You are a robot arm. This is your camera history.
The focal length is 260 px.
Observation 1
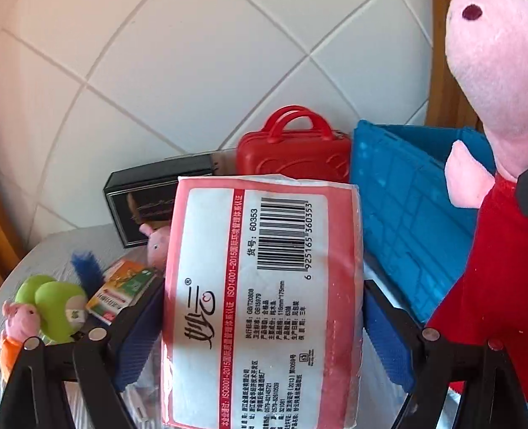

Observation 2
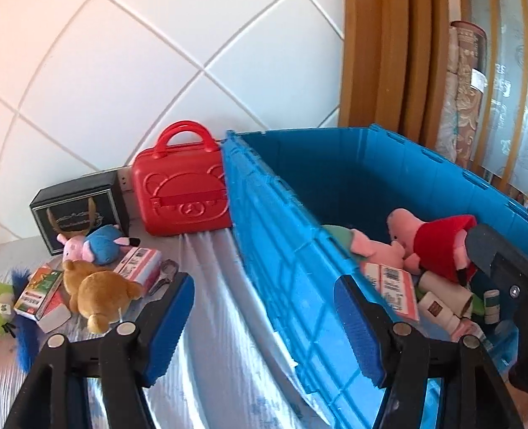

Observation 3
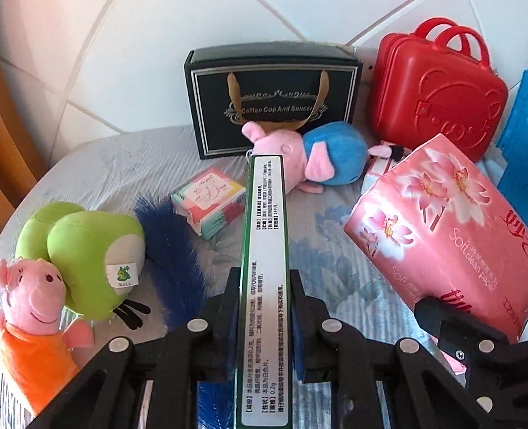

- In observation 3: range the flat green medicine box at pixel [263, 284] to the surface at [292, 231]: 9.5 inches
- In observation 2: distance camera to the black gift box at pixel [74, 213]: 21.5 inches
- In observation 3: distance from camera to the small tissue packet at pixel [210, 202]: 12.7 inches
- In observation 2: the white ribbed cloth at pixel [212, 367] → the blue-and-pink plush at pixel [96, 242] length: 15.7 inches
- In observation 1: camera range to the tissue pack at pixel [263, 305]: 3.6 inches
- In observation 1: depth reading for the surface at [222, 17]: 18.5 inches
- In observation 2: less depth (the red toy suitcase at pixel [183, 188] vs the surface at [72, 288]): the surface at [72, 288]
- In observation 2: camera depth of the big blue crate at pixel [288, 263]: 11.1 inches
